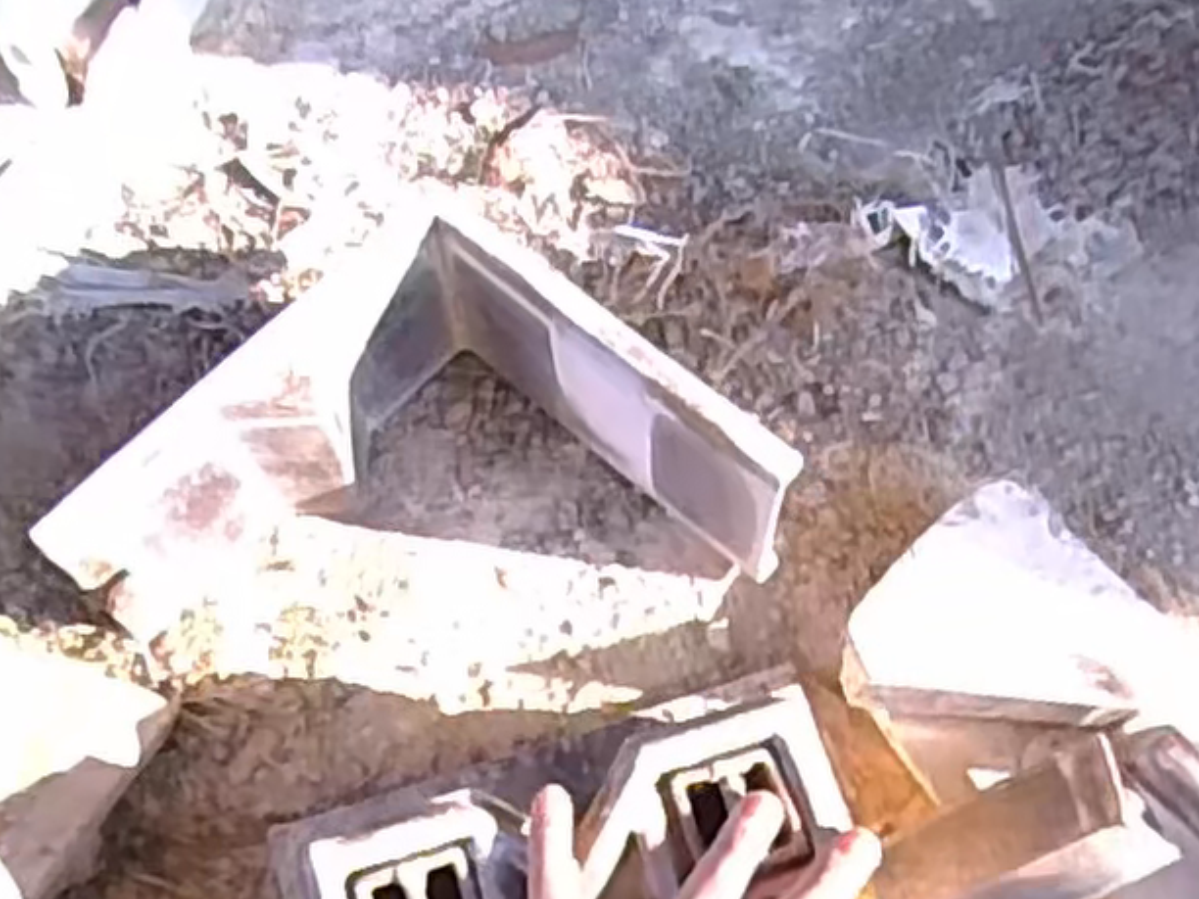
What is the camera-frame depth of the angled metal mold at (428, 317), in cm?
61.6
